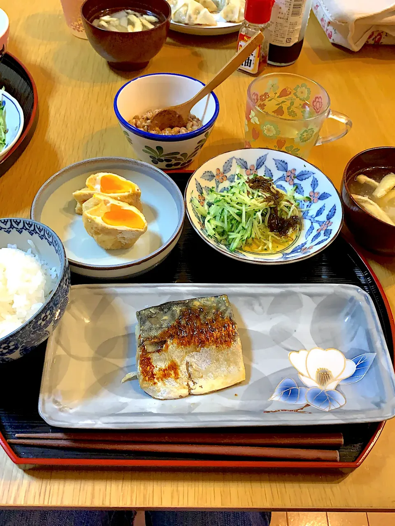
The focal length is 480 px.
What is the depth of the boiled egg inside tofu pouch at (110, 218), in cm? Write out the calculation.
Edge pixels: (83, 222), (147, 222)
Physical size ≈ 5.7 cm
Apparent size = 147 - 83 = 64 px
Depth = focal length × physical size / apparent size = 480 × 5.7 / 64 = 42.8 cm
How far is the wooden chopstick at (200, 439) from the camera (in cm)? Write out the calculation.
Edge pixels: (16, 435), (343, 435)
Physical size ≈ 22.6 cm
Apparent size = 343 - 16 = 327 px
Depth = focal length × physical size / apparent size = 480 × 22.6 / 327 = 33.2 cm
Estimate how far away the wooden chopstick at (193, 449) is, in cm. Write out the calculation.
Edge pixels: (8, 441), (339, 456)
Physical size ≈ 22.6 cm
Apparent size = √((339 - 8)² + (456 - 441)²) = 331 px
Depth = focal length × physical size / apparent size = 480 × 22.6 / 331 = 32.8 cm
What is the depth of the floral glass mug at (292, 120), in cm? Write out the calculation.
Edge pixels: (244, 122), (352, 122)
Physical size ≈ 11.6 cm
Apparent size = 352 - 244 = 108 px
Depth = focal length × physical size / apparent size = 480 × 11.6 / 108 = 51.6 cm
